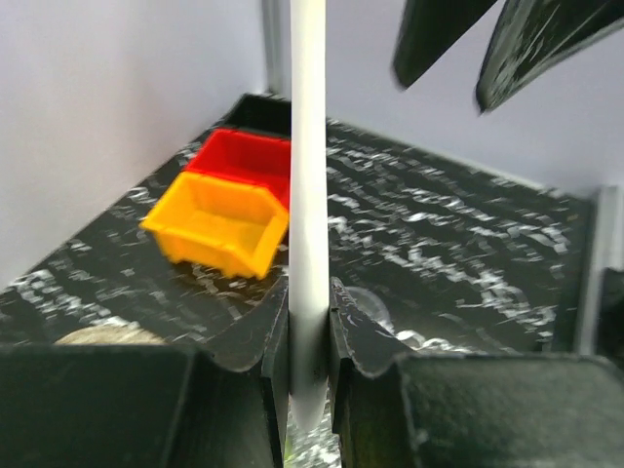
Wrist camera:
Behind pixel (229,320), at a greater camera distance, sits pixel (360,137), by 26 cm.
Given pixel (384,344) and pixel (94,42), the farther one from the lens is pixel (94,42).
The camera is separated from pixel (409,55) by 17 cm.
